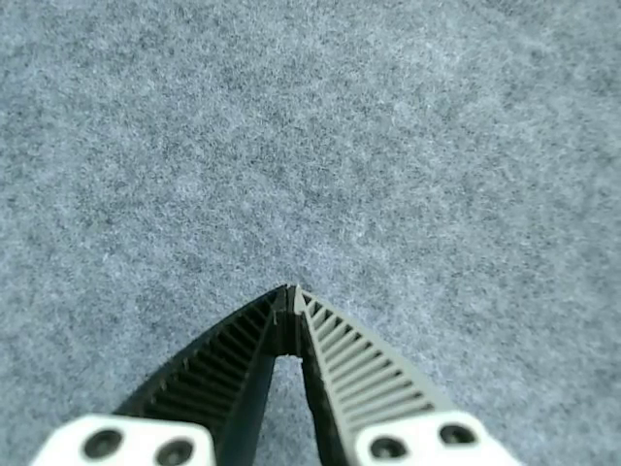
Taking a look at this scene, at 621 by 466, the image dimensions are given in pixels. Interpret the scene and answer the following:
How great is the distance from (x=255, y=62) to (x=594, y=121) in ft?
0.352

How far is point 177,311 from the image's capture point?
0.131 m

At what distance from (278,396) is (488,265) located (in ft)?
0.237

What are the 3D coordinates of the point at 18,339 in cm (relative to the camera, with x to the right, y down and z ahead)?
(-8.4, 3.3, 13.1)

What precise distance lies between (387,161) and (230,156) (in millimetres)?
49

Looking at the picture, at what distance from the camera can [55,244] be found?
135mm

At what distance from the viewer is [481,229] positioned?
0.133 meters

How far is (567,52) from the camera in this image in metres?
0.140

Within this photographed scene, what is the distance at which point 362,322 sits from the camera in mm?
130

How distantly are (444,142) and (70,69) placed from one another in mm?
122

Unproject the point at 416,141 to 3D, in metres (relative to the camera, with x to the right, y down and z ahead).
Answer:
(0.035, -0.027, 0.137)

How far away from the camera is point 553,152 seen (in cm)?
13.6

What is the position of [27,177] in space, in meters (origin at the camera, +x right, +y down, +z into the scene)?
(-0.086, -0.016, 0.139)

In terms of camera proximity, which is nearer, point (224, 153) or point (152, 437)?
point (152, 437)

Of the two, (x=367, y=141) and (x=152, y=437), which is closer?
(x=152, y=437)

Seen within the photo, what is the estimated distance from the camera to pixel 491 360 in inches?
5.09

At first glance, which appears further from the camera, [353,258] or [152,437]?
[353,258]

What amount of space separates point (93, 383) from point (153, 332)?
0.073 feet

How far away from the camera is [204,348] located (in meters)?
0.098

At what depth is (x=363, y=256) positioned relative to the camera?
0.133m

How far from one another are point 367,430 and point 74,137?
123mm
